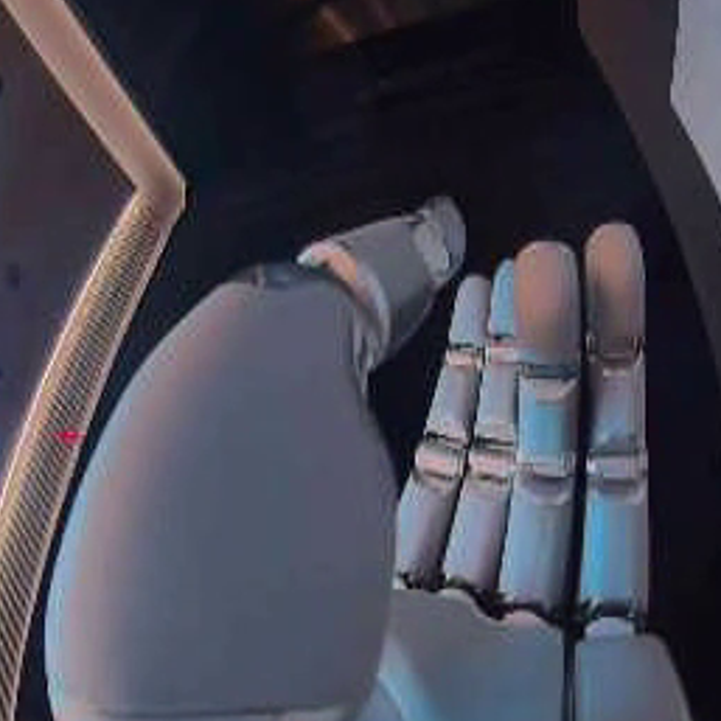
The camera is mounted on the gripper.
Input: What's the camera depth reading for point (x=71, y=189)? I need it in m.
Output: approximately 1.41 m
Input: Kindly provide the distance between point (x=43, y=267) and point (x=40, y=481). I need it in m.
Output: approximately 0.74 m
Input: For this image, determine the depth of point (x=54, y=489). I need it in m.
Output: approximately 1.32 m
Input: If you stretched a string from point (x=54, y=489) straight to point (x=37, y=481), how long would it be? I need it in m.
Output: approximately 0.08 m
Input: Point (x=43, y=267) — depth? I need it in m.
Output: approximately 1.31 m
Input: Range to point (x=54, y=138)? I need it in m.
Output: approximately 1.32 m
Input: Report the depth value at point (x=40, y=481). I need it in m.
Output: approximately 1.27 m
